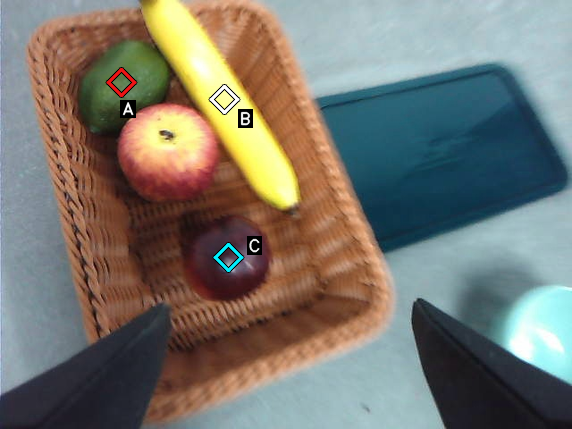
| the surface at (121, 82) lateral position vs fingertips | 12 cm to the left |
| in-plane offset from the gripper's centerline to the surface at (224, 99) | 5 cm to the left; 4 cm up |
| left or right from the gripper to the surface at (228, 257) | Left |
